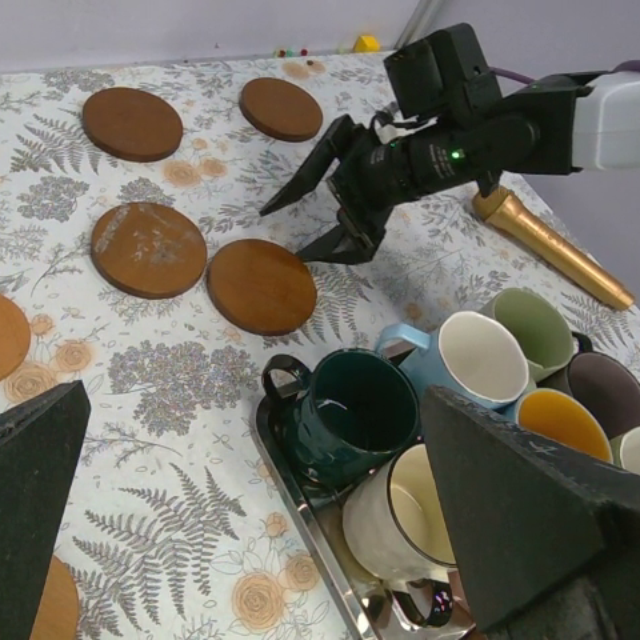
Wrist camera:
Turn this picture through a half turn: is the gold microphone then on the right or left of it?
left
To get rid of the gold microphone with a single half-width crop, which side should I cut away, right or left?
right
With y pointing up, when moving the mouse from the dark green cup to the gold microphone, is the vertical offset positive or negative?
positive
